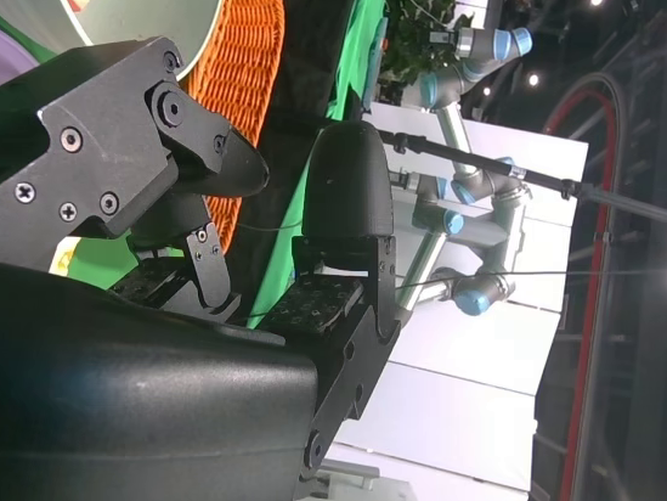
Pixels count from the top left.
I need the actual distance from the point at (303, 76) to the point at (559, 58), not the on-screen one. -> 4.98 meters
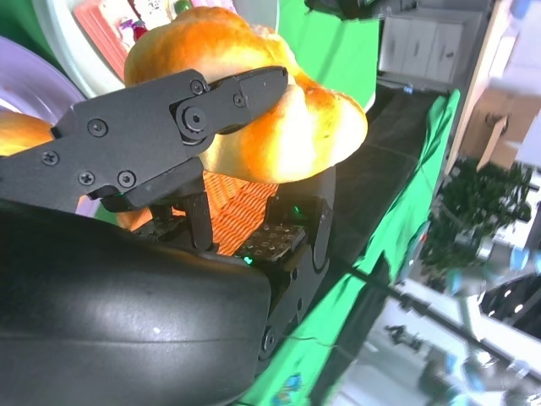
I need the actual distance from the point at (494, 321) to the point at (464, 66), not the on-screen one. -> 1.45 meters
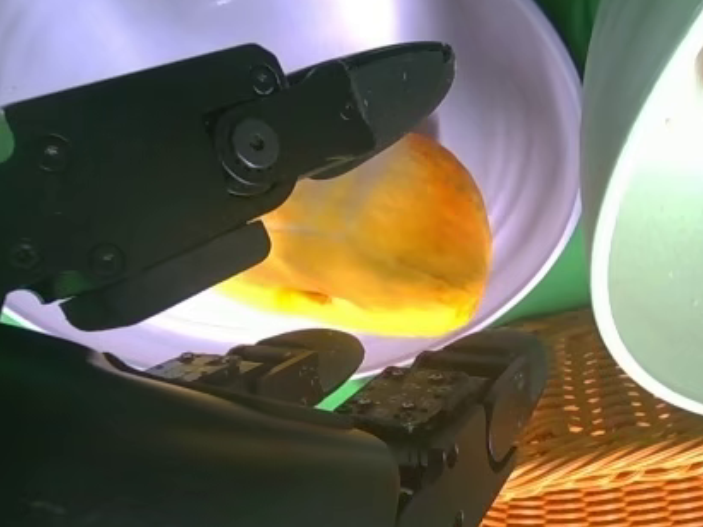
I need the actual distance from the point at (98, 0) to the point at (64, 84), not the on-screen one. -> 0.03 meters
